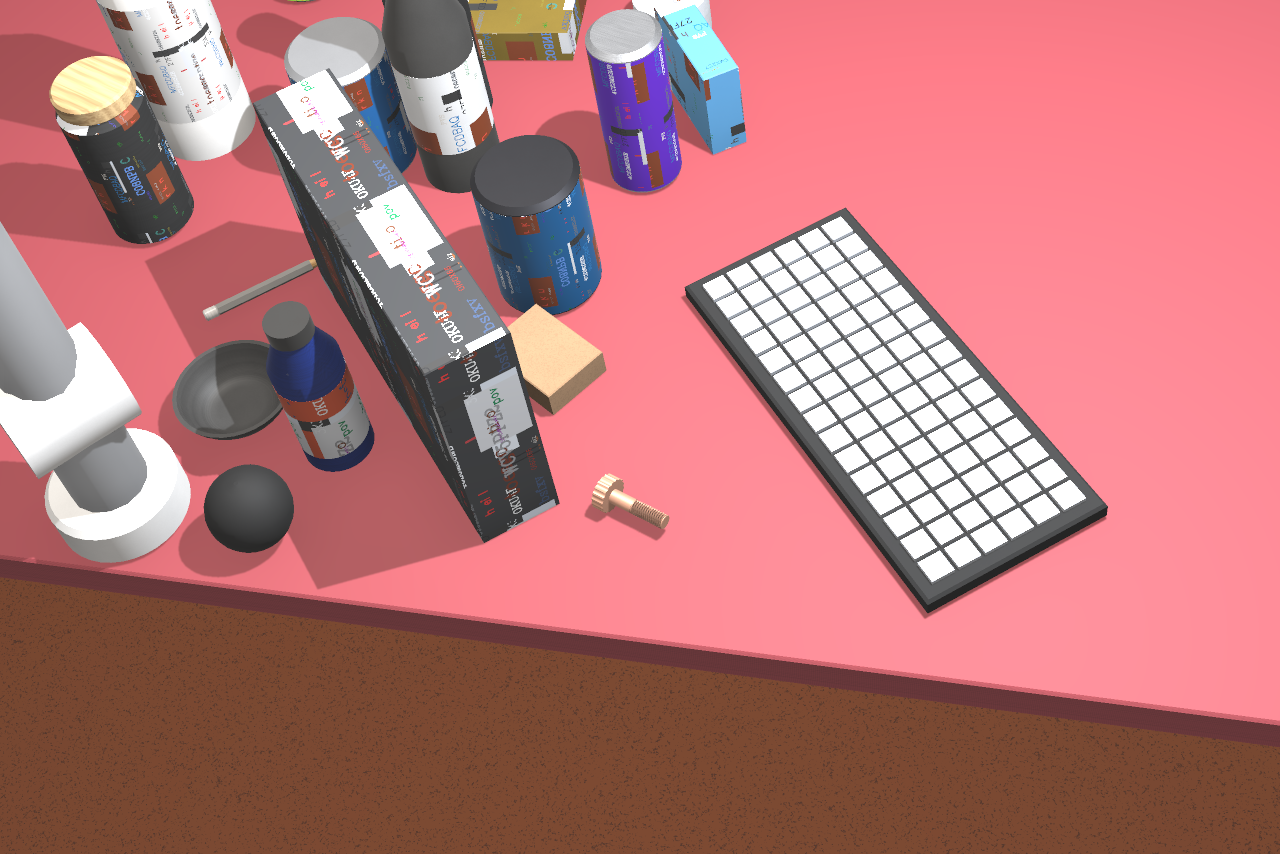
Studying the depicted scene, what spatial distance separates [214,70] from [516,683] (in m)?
0.84

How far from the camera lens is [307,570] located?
1.18 m

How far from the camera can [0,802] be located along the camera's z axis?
1.98 m

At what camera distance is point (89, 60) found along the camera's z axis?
129.7 centimetres

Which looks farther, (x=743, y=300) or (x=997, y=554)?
(x=743, y=300)

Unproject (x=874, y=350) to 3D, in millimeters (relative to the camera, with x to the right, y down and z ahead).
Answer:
(154, -50, 1213)

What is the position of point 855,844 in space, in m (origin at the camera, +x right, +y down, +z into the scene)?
(0.214, 0.414, 1.826)

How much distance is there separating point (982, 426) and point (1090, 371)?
0.302ft

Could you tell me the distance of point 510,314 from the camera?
129.0cm

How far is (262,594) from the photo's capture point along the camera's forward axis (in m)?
1.18

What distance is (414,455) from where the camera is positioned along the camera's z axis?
1227 mm

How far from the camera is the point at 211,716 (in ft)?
6.58

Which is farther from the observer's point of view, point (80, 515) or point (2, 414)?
point (80, 515)

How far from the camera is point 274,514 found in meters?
1.16

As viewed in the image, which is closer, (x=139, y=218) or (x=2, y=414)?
(x=2, y=414)

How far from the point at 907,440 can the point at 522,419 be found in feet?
0.81

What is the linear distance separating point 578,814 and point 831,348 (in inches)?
32.52
